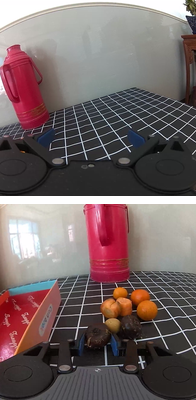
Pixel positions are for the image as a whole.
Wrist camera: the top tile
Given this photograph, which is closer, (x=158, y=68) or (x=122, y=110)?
(x=122, y=110)

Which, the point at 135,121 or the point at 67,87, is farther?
the point at 67,87

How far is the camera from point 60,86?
20.60 inches

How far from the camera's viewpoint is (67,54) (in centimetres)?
49.9

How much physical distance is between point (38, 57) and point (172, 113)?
1.959ft

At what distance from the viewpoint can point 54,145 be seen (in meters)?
0.270

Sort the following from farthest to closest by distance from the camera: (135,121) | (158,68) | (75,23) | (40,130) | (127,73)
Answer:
(158,68) → (127,73) → (75,23) → (40,130) → (135,121)

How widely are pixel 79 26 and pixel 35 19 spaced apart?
24.1cm

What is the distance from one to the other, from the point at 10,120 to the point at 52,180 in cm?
63.7

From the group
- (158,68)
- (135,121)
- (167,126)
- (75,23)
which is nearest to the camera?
(167,126)

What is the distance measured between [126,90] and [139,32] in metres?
0.377

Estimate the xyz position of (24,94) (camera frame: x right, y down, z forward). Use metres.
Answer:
(-0.271, -0.015, 0.357)

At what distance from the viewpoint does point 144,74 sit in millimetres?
649

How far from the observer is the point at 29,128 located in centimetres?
38.1

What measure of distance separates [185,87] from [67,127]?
1.072m

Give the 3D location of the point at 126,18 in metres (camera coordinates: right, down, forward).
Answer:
(0.177, -0.475, 0.536)

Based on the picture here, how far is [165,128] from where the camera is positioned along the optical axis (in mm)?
245

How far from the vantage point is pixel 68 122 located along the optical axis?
38.8cm

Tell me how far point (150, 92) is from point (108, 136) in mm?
338

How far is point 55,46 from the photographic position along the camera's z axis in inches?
18.63

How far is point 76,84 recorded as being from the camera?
21.44 inches

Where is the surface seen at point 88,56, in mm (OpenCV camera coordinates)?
(-45, -208, 531)

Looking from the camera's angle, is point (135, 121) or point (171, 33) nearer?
point (135, 121)
